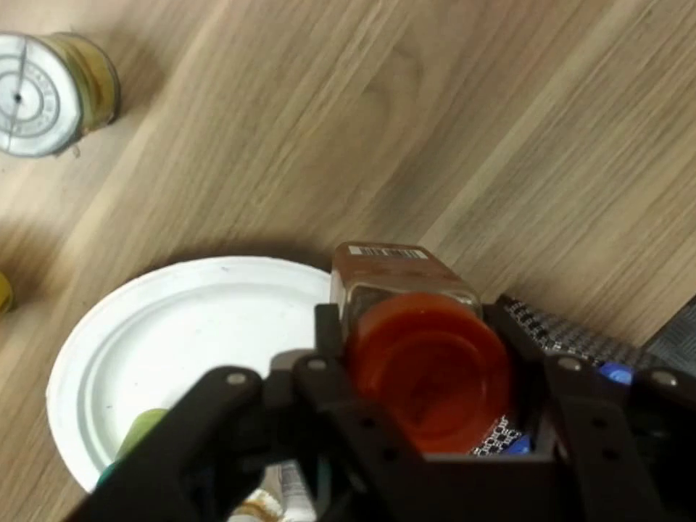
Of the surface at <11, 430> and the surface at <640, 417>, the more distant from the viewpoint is the surface at <11, 430>.
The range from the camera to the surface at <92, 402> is 30 cm.
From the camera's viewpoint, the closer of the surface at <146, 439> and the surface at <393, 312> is the surface at <146, 439>.
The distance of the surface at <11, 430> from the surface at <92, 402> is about 6 cm.
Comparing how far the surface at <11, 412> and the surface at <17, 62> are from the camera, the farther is the surface at <11, 412>.
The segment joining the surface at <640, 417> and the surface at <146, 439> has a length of 10 cm.
